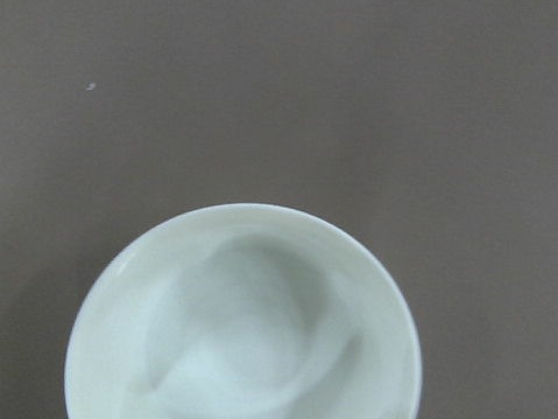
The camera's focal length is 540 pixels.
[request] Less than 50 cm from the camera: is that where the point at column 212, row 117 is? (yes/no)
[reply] yes
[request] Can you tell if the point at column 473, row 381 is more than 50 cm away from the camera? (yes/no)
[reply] no
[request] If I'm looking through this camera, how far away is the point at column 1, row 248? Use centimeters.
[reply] 23.5
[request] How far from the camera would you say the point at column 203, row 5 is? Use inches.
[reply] 9.7
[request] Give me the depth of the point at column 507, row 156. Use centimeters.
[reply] 25.3
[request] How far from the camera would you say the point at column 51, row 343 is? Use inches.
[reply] 9.2
